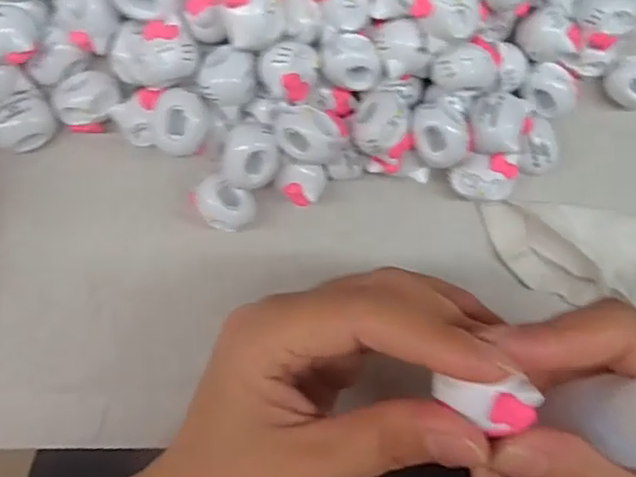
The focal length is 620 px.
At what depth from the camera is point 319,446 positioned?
176mm

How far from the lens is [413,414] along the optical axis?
0.559 ft

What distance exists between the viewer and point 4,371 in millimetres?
259

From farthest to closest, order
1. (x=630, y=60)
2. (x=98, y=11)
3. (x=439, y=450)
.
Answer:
(x=630, y=60) → (x=98, y=11) → (x=439, y=450)

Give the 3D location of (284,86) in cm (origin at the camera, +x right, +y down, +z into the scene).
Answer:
(-1.2, -5.6, 22.0)

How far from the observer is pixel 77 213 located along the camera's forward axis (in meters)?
0.255

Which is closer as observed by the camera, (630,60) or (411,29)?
(411,29)

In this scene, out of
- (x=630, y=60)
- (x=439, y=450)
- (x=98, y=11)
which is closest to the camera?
(x=439, y=450)

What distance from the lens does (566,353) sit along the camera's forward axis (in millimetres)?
165

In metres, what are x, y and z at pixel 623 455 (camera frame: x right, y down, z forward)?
(0.081, 0.057, 0.171)

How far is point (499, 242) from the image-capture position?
0.880 ft

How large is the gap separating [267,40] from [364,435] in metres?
0.133

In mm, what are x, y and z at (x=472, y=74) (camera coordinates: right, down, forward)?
(58, -62, 228)

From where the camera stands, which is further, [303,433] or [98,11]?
[98,11]

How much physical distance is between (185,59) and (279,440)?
133 mm

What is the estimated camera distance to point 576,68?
10.04 inches

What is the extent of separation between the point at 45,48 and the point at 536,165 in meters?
0.199

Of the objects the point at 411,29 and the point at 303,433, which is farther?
the point at 411,29

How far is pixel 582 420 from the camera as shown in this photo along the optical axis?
176 mm

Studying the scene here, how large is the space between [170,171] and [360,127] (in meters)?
0.081

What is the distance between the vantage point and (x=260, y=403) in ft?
0.594

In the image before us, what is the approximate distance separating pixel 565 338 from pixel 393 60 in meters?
0.116

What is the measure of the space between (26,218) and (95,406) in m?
0.083
